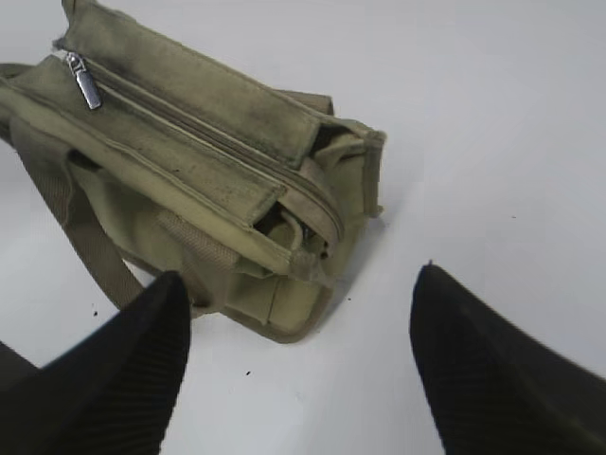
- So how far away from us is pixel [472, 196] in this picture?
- 444 mm
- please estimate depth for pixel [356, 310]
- 401 mm
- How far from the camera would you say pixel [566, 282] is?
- 399 mm
